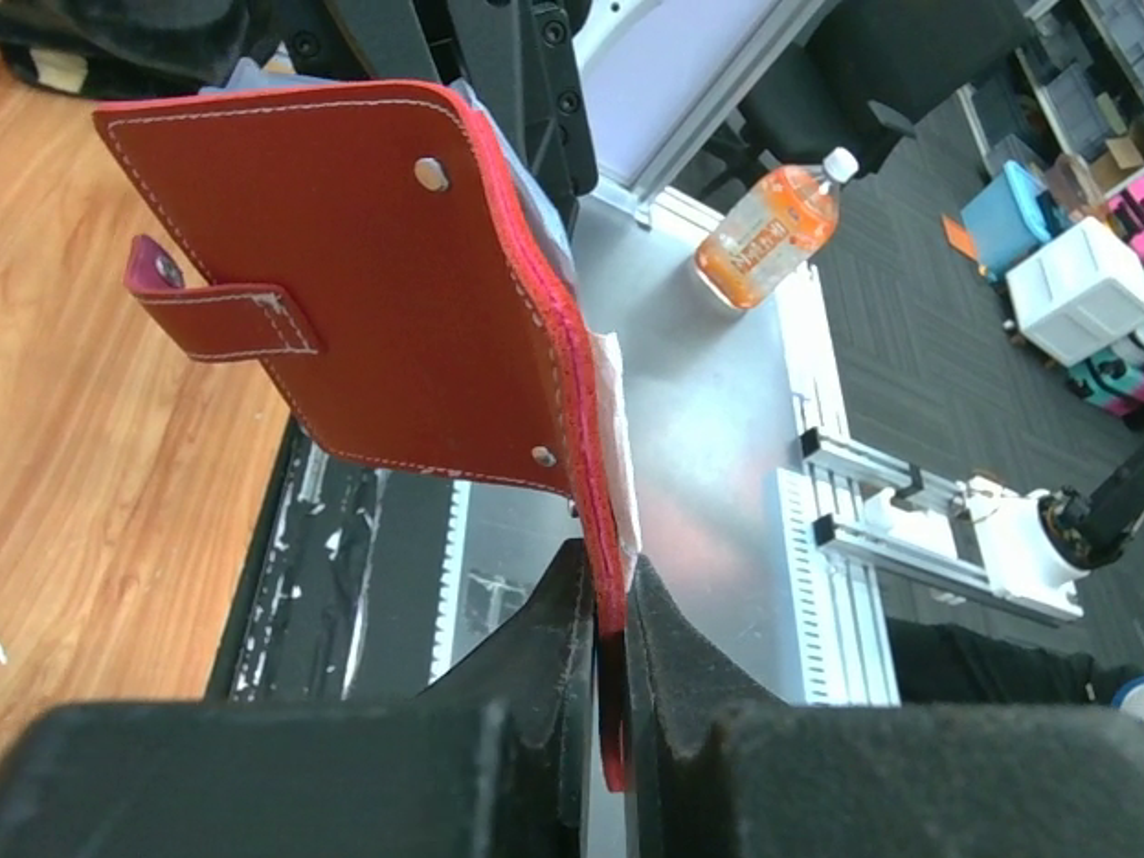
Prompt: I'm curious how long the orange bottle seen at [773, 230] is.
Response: The overall length of the orange bottle seen at [773, 230] works out to 0.202 m.

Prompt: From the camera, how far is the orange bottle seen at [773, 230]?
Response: From the lens, the orange bottle seen at [773, 230] is about 0.834 m away.

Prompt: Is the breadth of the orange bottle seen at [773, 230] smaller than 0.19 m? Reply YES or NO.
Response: YES

